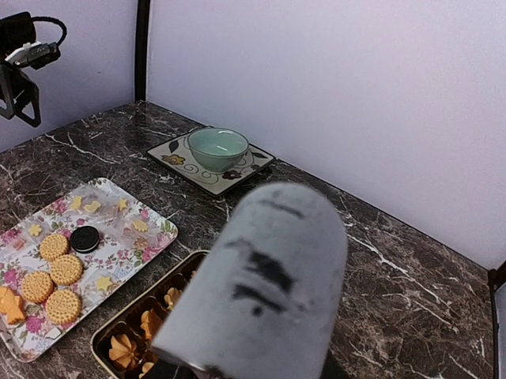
gripper advance to level with the round cookie at pixel (67,266) ... 0.162 m
the floral tray at pixel (116,260) approach depth from the fingertips ... 0.200 m
the floral tray at pixel (116,260) lateral displacement from the jaws ... 0.180 m left
lateral correction for the round cookie at pixel (67,266) ... 0.239 m left
